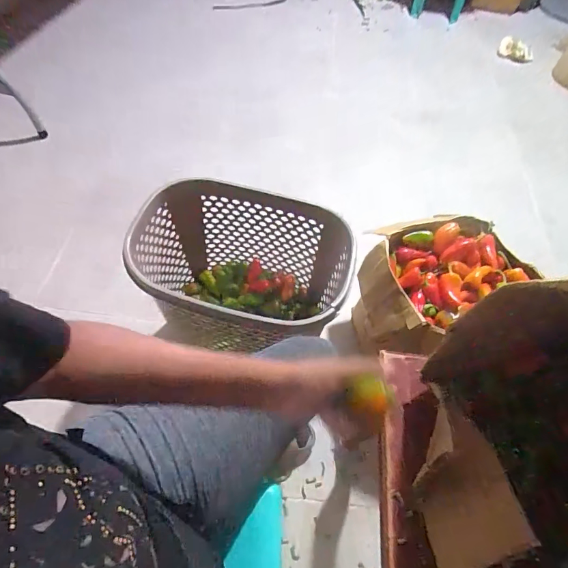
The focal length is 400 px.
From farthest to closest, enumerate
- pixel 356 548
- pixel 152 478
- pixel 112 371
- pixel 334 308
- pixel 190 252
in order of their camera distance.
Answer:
pixel 190 252, pixel 356 548, pixel 334 308, pixel 152 478, pixel 112 371

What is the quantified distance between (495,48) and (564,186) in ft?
3.89

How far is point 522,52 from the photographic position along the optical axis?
2218mm

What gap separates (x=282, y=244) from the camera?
997mm

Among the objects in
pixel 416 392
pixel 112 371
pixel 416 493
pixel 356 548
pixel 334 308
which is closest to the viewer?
pixel 112 371

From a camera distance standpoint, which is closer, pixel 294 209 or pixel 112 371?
pixel 112 371

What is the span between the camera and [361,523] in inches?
34.74

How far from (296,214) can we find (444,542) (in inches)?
25.79

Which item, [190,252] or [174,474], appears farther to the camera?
[190,252]

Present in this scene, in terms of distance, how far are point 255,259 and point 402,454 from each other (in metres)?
0.64

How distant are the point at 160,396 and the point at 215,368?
0.06 meters

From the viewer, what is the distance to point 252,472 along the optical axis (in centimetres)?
48.5

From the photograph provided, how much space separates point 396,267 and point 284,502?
0.61 meters

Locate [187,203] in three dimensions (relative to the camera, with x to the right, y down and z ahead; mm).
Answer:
(-231, -194, 947)

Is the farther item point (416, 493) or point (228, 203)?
point (228, 203)

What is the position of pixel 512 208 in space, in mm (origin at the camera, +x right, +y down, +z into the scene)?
(1024, -338, 1772)

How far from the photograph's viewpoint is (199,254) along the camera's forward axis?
42.65 inches

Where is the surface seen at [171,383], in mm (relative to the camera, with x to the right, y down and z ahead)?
(-108, 95, 377)

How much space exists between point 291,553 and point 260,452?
1.735ft

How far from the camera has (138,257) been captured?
2.678ft

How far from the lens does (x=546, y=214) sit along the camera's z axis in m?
1.69

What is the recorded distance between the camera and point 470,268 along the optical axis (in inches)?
36.45

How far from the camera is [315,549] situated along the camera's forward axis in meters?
0.87
